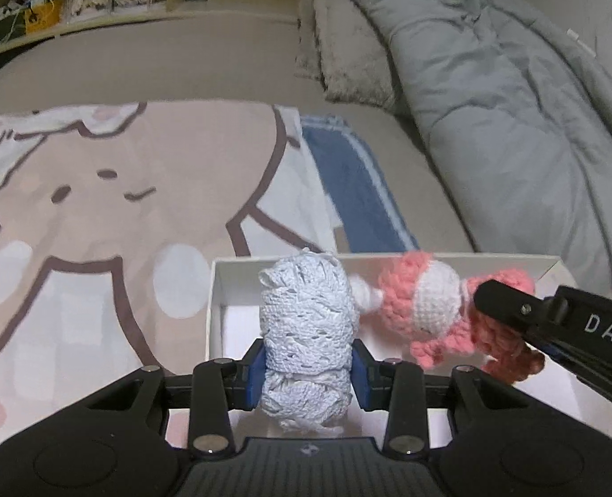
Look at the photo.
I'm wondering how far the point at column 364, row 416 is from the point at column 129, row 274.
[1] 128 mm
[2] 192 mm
[2] 192 mm

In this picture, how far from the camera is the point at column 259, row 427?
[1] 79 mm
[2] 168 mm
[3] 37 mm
[2] 168 mm

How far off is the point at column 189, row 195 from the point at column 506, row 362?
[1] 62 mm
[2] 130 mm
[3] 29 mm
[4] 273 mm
[4] 273 mm

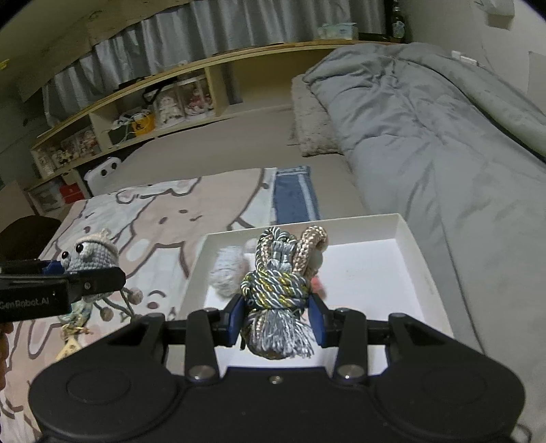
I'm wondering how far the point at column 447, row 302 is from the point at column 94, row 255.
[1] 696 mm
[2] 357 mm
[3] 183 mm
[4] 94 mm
[2] 357 mm

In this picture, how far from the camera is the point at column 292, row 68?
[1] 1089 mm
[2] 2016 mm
[1] 1089 mm

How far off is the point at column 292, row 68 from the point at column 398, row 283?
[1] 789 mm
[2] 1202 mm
[2] 1202 mm

